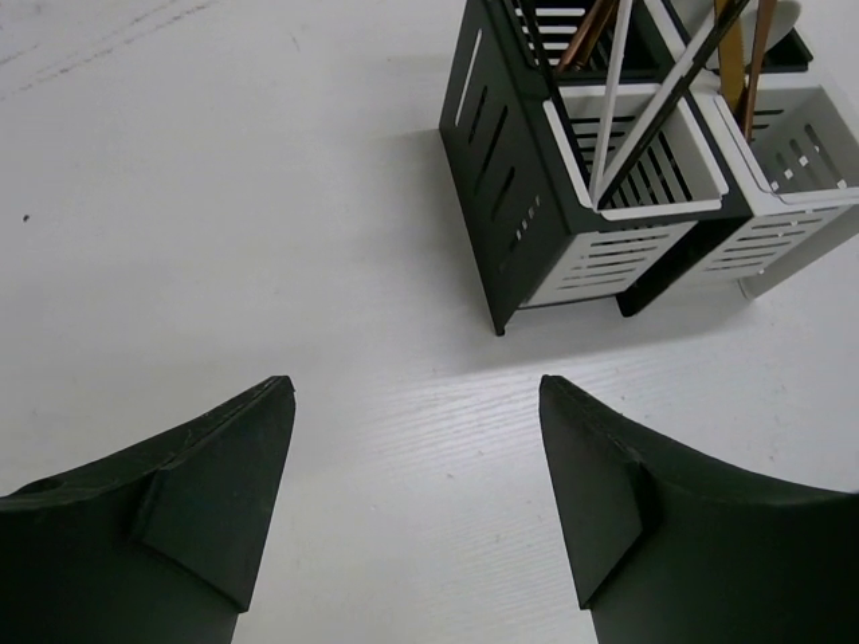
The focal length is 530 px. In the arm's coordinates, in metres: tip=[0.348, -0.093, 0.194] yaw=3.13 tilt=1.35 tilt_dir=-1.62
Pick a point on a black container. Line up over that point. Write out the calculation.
Black container: pixel (494, 148)
Where the gripper would land: (378, 491)
Error right in the picture ≈ 0.058 m
Error up in the picture ≈ 0.188 m
Picture right, in the arm's axes = (cos(yaw), sin(yaw)) = (cos(3.13), sin(3.13)) = (-1.000, 0.012)
Picture up, in the arm's axes = (-sin(yaw), cos(yaw)) = (-0.012, -1.000)
Move = error right * picture right + error up * picture up = 0.058 * (-1.000, 0.012) + 0.188 * (-0.012, -1.000) = (-0.060, -0.187) m
Target = tip + move = (0.348, -0.093) + (-0.060, -0.187) = (0.288, -0.280) m
Distance to move = sqrt((-0.060)^2 + (-0.187)^2) = 0.196 m
Lined up before moving (within 0.02 m)? 0.196 >= 0.02, so no
